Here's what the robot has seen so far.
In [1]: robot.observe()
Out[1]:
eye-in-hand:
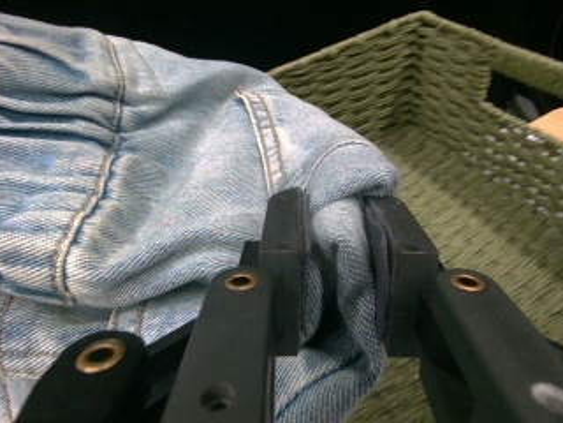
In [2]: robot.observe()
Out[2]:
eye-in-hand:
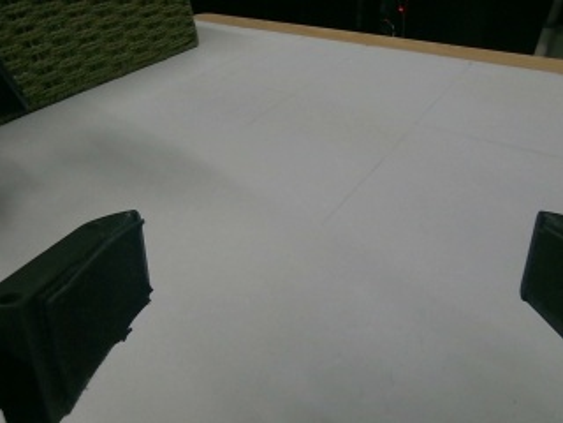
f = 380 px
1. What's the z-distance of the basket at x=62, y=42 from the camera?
37.9 cm
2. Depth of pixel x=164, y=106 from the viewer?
36.4 cm
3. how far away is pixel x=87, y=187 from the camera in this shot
27.3 cm
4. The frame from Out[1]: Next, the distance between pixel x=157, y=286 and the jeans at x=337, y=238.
6.2 cm
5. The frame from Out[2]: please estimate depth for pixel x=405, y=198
23.1 cm
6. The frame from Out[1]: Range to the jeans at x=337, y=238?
9.2 cm
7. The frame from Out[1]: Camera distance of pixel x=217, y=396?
5.0 cm
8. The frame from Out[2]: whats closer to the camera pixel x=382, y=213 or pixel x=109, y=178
Pixel x=382, y=213
